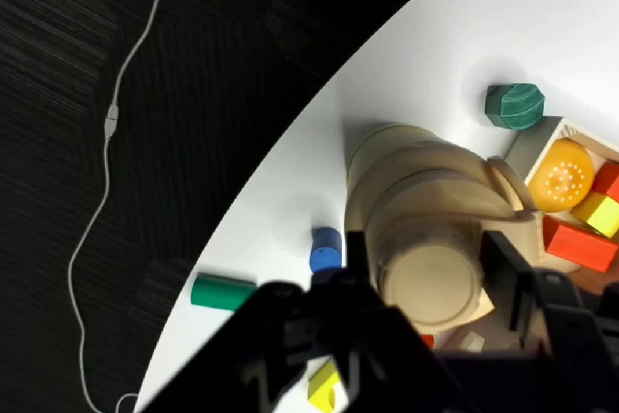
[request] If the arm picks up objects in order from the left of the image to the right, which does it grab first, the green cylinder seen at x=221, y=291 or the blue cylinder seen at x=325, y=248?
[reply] the green cylinder
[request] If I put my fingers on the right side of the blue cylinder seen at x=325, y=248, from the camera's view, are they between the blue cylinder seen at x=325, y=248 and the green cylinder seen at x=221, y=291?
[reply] no
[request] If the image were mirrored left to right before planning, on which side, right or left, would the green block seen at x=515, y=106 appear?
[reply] left
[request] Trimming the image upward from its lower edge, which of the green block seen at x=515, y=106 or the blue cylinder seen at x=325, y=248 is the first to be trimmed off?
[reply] the blue cylinder
